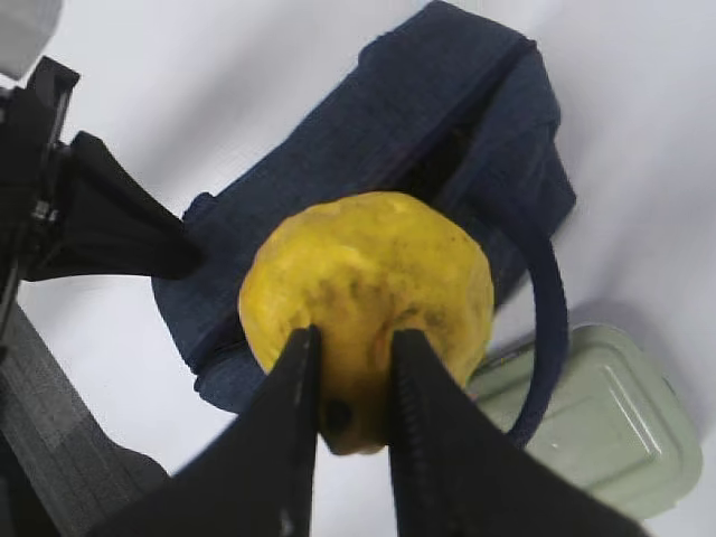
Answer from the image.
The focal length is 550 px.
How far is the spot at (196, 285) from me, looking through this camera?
about 294 mm
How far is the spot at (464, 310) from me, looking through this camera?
about 145 mm
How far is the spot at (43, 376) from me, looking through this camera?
about 1586 mm
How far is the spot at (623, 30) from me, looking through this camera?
about 423 mm
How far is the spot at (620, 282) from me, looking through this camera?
about 385 mm
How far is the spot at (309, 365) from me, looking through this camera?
about 99 mm
